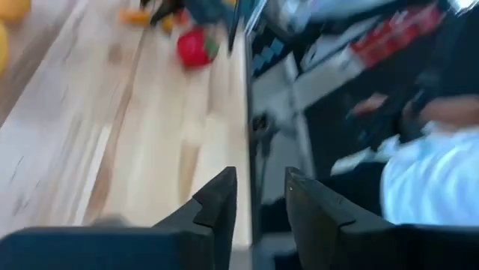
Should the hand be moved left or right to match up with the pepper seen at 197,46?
left
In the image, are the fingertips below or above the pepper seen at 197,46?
below
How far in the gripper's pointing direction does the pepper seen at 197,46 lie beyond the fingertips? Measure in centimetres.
approx. 30.7 centimetres
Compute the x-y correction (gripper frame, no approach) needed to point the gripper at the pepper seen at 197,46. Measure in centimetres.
8.0 centimetres to the left and 6.0 centimetres up
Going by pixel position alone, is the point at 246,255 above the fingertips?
no
